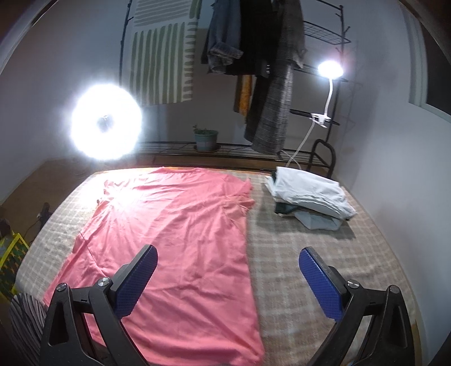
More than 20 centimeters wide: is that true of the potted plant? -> no
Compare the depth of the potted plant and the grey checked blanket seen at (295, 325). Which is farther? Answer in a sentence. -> Of the potted plant and the grey checked blanket seen at (295, 325), the one farther from the camera is the potted plant.
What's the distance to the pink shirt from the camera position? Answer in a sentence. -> Measured from the camera, the pink shirt is 21.9 centimeters away.
